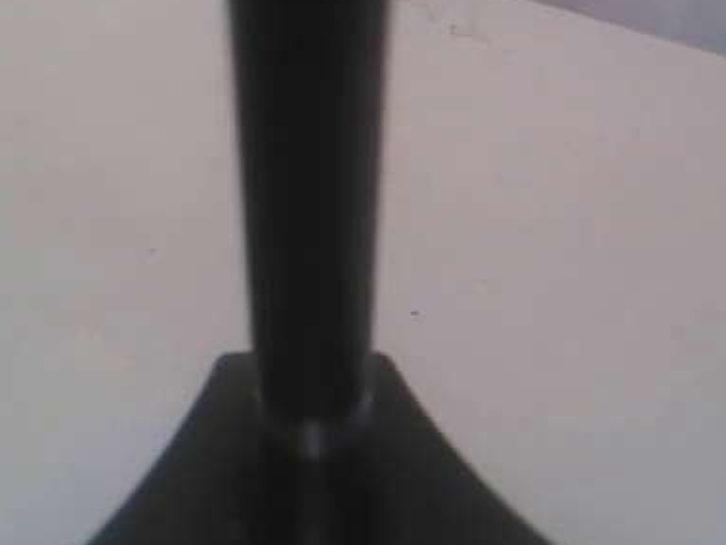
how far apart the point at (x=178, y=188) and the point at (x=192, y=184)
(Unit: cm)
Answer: Approximately 0.6 cm.
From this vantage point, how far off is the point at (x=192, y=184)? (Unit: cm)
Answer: Approximately 41.0 cm.
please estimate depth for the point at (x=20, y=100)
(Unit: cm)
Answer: About 45.0 cm from the camera.
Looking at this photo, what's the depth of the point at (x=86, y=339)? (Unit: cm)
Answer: 36.6 cm.
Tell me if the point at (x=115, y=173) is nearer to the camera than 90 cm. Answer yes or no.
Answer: Yes.
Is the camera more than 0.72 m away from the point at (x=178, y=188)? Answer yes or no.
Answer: No.
